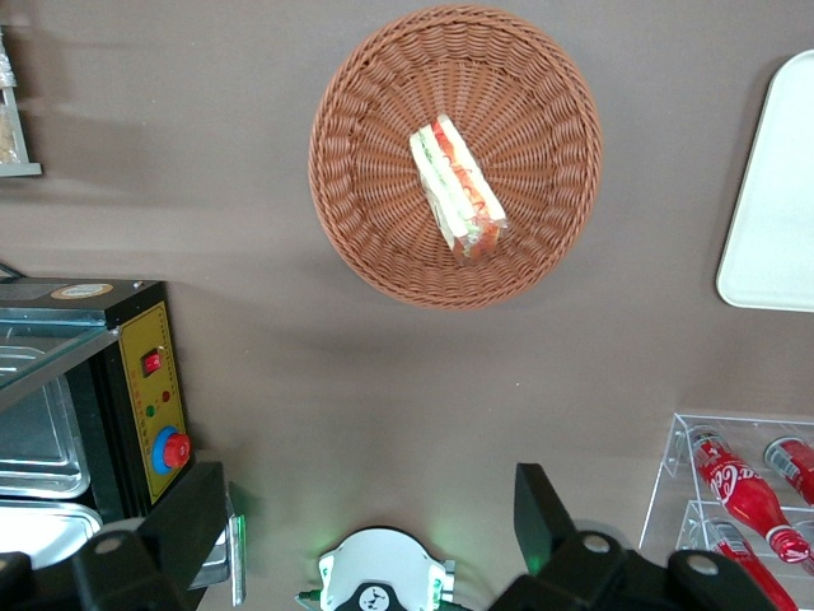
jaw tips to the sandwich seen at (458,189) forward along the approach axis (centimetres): 31
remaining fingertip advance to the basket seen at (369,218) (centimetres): 42
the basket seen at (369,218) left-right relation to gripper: left
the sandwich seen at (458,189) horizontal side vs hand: right
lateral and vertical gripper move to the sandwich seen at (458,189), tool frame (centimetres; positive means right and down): (6, -12)
